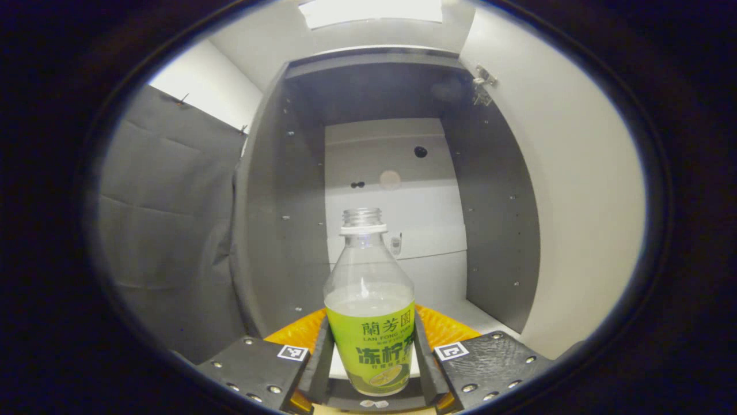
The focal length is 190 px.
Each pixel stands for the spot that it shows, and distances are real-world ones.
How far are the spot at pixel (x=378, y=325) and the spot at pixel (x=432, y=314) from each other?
5.2 centimeters.

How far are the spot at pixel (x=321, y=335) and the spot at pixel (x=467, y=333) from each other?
8.9 centimeters.

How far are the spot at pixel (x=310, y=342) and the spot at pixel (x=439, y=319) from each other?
8.4 centimeters.

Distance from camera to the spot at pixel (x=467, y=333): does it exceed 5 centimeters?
Yes.

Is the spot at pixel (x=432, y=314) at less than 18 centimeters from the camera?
Yes.

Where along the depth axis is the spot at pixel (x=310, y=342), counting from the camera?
7.8 centimeters.

